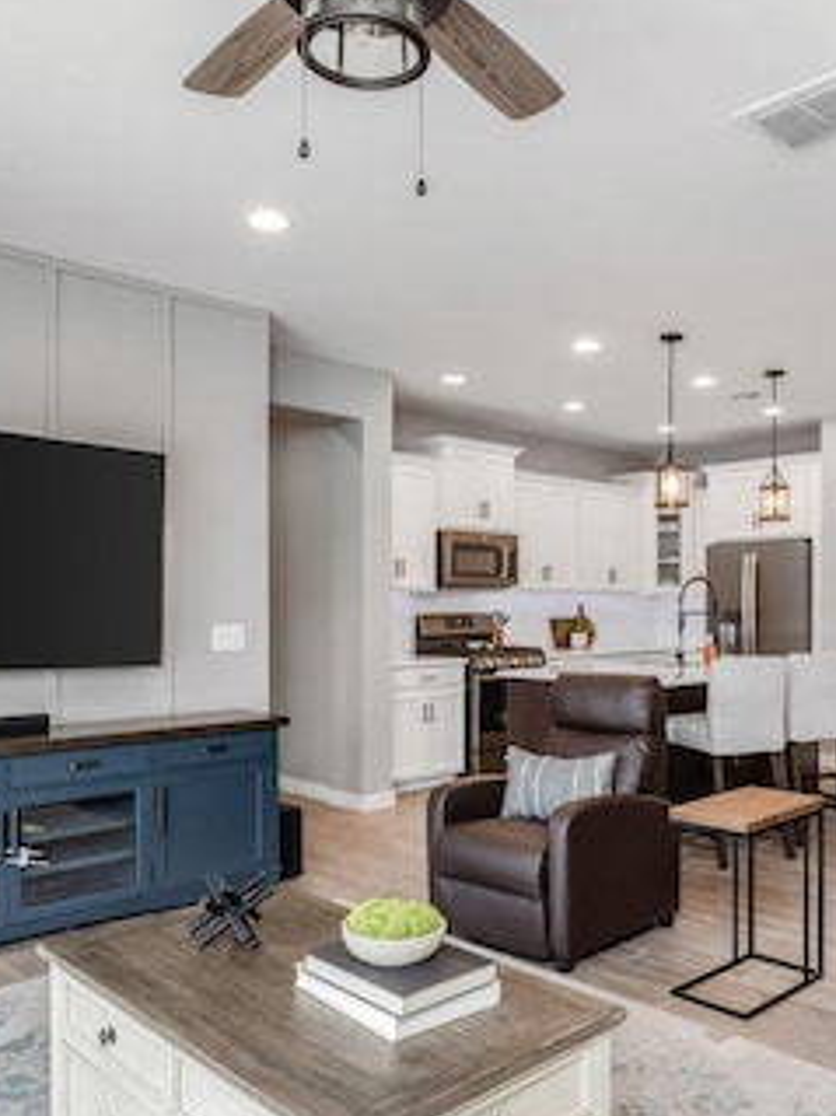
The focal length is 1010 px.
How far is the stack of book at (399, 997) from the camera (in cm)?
196.0
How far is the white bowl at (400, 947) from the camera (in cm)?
200.0
